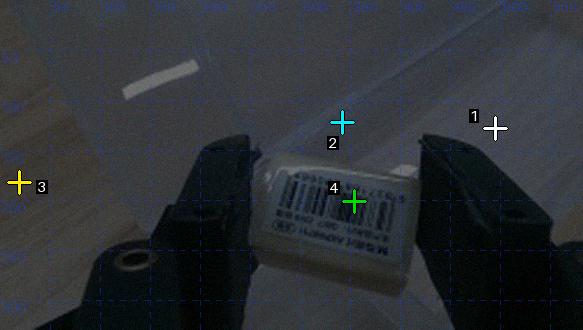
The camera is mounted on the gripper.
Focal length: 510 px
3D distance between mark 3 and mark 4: 0.14 m
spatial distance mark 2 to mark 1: 0.06 m
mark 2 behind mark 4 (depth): 0.09 m
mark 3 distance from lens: 0.17 m
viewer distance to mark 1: 0.20 m
